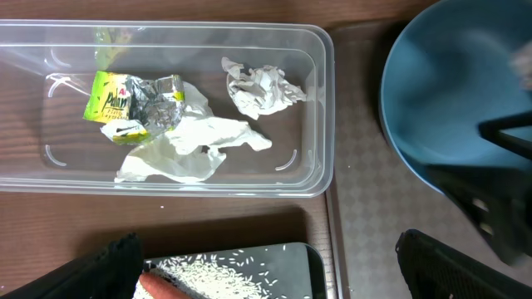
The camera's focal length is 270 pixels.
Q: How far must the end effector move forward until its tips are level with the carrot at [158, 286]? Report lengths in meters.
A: I'd say 0.117 m.
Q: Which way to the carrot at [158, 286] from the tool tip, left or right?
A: Left!
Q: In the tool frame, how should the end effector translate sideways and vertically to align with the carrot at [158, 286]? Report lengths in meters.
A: Move 0.114 m to the left and 0.180 m down.
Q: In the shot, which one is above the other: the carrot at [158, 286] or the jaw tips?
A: In the shot, the jaw tips are above the carrot at [158, 286].
